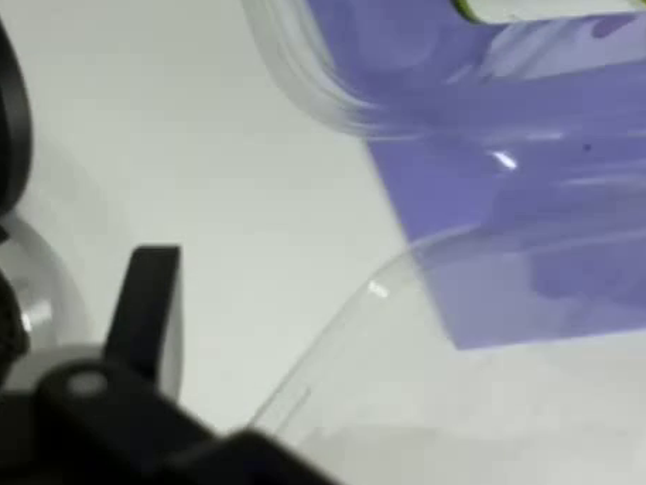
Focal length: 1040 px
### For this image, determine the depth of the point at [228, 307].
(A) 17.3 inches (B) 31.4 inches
A

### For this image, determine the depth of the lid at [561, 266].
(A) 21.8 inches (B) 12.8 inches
B

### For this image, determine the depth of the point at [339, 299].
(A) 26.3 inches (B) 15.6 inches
B

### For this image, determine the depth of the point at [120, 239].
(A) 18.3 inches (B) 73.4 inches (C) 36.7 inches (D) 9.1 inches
A

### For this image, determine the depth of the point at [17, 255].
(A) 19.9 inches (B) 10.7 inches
A

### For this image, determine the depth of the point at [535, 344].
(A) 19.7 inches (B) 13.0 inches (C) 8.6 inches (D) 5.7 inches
B

